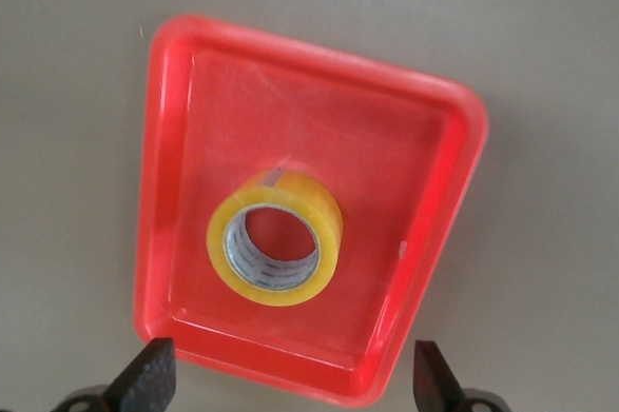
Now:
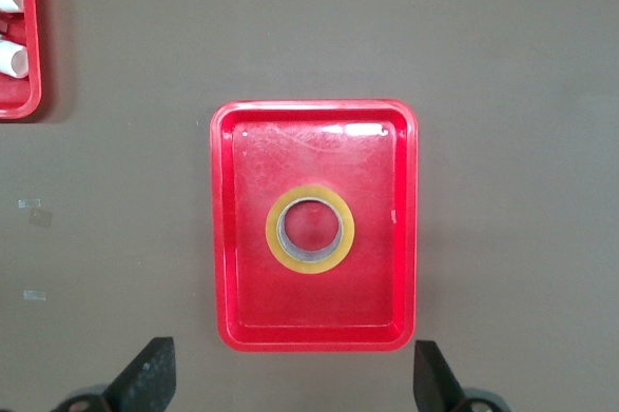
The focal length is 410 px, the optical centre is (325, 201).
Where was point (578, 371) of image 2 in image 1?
out of view
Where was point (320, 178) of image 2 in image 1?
[310, 168]
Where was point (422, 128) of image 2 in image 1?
[491, 136]
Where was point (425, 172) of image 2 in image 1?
[470, 203]
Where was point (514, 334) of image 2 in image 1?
out of view
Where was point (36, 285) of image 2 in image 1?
out of view
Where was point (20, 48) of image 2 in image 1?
out of view
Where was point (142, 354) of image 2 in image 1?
on the gripper
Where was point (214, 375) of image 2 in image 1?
[129, 358]
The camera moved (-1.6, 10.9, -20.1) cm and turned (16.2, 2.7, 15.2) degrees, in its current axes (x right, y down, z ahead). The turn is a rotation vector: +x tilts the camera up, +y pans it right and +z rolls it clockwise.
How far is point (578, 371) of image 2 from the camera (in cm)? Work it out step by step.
In image 1: out of view, so can't triangulate
Depth ≈ 57.9 cm
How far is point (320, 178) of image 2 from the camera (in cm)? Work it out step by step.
In image 1: (310, 168)
Lens distortion: small
With the camera's turn undone = (310, 168) rotated by (-16.2, -2.7, -15.2) degrees = (298, 292)
Parallax in y = 292 - 178 = 114 px
Pixels from centre = 292 - 201 = 91 px
Depth = (focal length * move down - pixels from centre * move ahead) / parallax = (410 * 10.9 - 91 * (-20.1)) / 114 = (4469 - (-1829.1)) / 114 = 6298.1 / 114 = 55.2 cm
